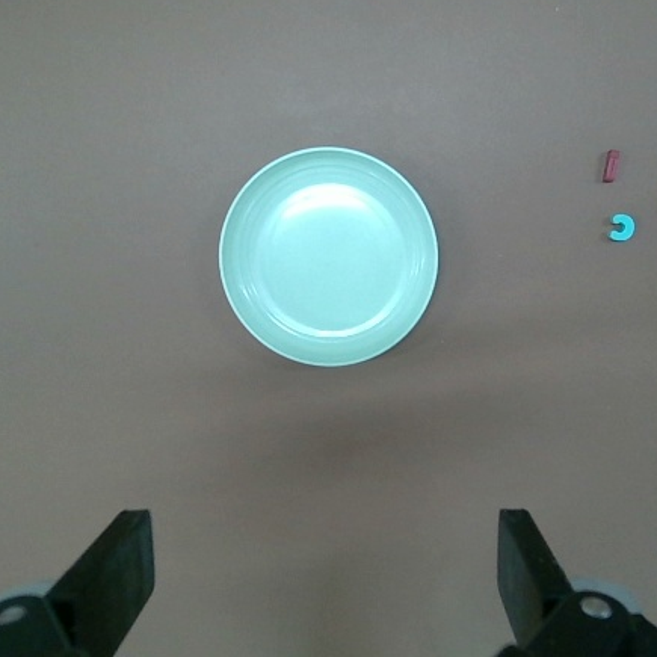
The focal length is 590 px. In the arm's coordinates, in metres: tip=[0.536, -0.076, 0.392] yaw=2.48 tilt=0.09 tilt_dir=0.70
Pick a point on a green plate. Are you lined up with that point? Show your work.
Green plate: at (326, 256)
Spot straight below the gripper: (361, 295)
Error right in the picture: about -0.031 m
Error up in the picture: about 0.037 m
Picture right, in the arm's axes = (cos(yaw), sin(yaw)) = (cos(2.48), sin(2.48)) = (-0.789, 0.614)
Picture up, in the arm's axes = (-sin(yaw), cos(yaw)) = (-0.614, -0.789)
Move = error right * picture right + error up * picture up = -0.031 * (-0.789, 0.614) + 0.037 * (-0.614, -0.789) = (0.002, -0.048) m
Target = tip + move = (0.536, -0.076) + (0.002, -0.048) = (0.538, -0.124) m
Distance to move = sqrt(0.002^2 + (-0.048)^2) = 0.048 m
Lined up (within 0.02 m)? 0.048 >= 0.02, so no
